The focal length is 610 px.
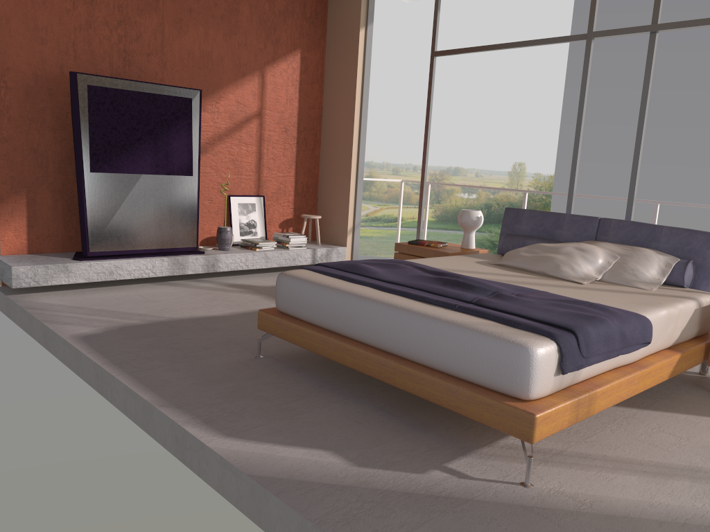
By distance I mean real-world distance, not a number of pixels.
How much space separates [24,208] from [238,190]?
7.12 ft

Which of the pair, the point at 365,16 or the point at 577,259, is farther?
the point at 365,16

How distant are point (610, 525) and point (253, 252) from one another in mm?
4715

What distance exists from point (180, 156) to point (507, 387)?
14.0 ft

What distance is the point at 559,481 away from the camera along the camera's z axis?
8.34ft

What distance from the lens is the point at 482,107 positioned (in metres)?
23.7

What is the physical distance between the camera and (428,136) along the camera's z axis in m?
6.40

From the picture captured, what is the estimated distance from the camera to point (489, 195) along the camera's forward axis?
2428 cm

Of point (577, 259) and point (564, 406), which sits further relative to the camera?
point (577, 259)

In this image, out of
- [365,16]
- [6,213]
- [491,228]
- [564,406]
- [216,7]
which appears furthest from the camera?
[491,228]

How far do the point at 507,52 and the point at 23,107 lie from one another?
21.2 meters

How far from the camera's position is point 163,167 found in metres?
5.71

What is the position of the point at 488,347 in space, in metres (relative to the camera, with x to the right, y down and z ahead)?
(0.57, 0.35, 2.63)

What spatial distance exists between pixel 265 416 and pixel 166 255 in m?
3.23

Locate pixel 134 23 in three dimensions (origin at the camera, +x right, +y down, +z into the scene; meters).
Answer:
(-2.06, -2.27, 5.75)

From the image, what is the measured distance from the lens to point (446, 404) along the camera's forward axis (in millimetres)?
2756

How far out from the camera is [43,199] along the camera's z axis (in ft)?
17.9

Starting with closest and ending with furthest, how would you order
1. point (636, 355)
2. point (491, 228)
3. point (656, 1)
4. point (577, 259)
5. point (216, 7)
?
point (636, 355)
point (577, 259)
point (656, 1)
point (216, 7)
point (491, 228)

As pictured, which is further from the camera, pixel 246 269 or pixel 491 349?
pixel 246 269

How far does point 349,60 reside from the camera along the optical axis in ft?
23.0

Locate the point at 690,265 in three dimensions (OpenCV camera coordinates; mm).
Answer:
(2206, -2, 4047)

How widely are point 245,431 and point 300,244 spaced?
4.13m

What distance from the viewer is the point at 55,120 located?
17.8ft
